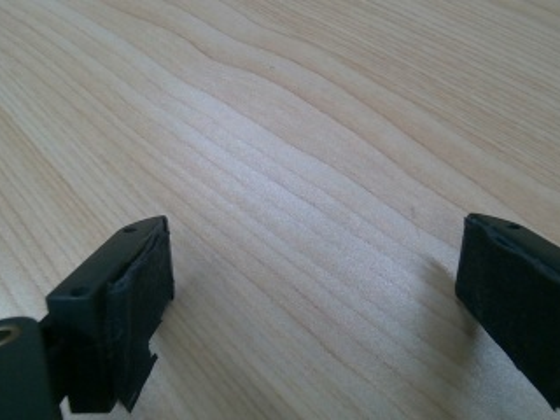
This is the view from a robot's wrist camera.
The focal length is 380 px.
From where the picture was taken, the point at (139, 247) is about 2.9 in away.
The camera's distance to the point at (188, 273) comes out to 4.1 in.
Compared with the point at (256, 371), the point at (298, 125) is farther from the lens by 1.5 in.
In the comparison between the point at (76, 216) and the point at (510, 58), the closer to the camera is the point at (76, 216).
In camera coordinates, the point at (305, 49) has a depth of 5.9 in.
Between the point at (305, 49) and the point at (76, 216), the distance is 4.1 in.
